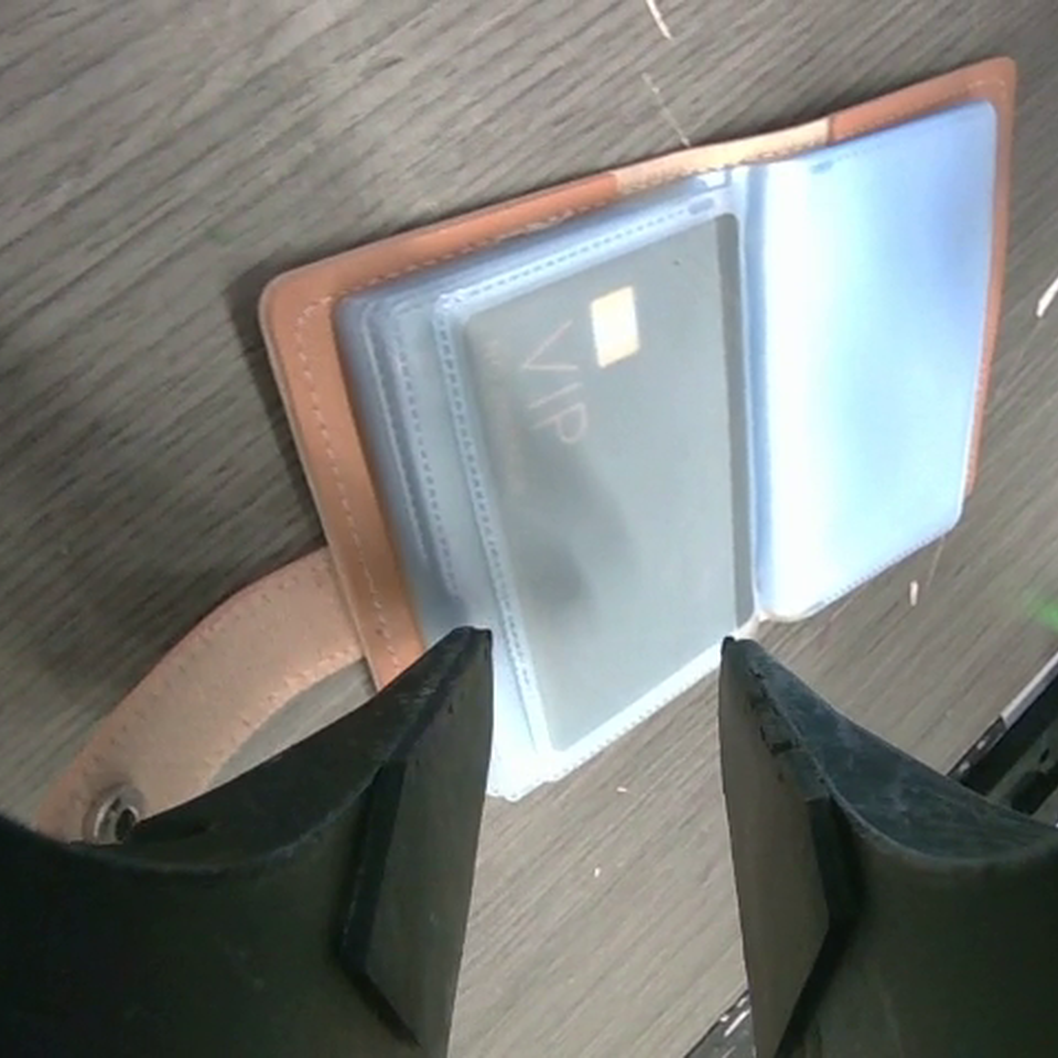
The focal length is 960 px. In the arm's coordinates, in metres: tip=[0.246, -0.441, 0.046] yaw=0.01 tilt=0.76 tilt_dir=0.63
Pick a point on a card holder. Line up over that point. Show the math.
Card holder: at (660, 386)
Where the gripper would land: (546, 608)
Gap right in the picture: about 0.024 m
Gap up in the picture: about 0.035 m
Picture right, in the arm's axes = (cos(yaw), sin(yaw)) = (cos(0.01), sin(0.01)) = (1.000, 0.010)
Picture up, in the arm's axes = (-sin(yaw), cos(yaw)) = (-0.010, 1.000)
Move = gap right * picture right + gap up * picture up = 0.024 * (1.000, 0.010) + 0.035 * (-0.010, 1.000) = (0.024, 0.035) m
Target = tip + move = (0.246, -0.441) + (0.024, 0.035) = (0.270, -0.406) m
Length of the move = sqrt(0.024^2 + 0.035^2) = 0.042 m
Lined up before the move (within 0.02 m)? 0.042 >= 0.02, so no
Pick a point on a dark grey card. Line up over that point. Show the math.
Dark grey card: at (600, 353)
Where the gripper would land: (546, 608)
Gap right in the picture: about 0.011 m
Gap up in the picture: about 0.042 m
Picture right, in the arm's axes = (cos(yaw), sin(yaw)) = (cos(0.01), sin(0.01)) = (1.000, 0.010)
Picture up, in the arm's axes = (-sin(yaw), cos(yaw)) = (-0.010, 1.000)
Move = gap right * picture right + gap up * picture up = 0.011 * (1.000, 0.010) + 0.042 * (-0.010, 1.000) = (0.011, 0.042) m
Target = tip + move = (0.246, -0.441) + (0.011, 0.042) = (0.257, -0.399) m
Length of the move = sqrt(0.011^2 + 0.042^2) = 0.043 m
Lined up before the move (within 0.02 m)? 0.043 >= 0.02, so no
